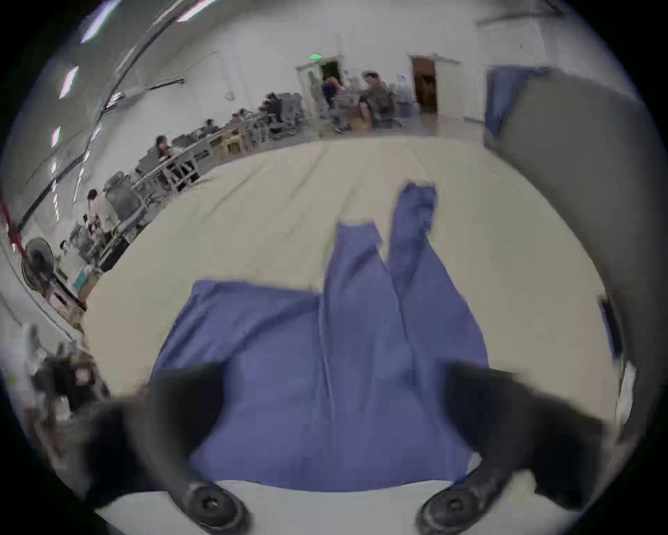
the surface at [184, 332] depth value: 12 inches.
depth to the surface at [421, 386]: 8 inches.
distance camera to the surface at [280, 145]: 140 inches.
the surface at [191, 280] vs the surface at [257, 311] farther: The surface at [191, 280].
the surface at [251, 167] observed depth: 37 inches.
the surface at [305, 336] depth estimate: 11 inches.
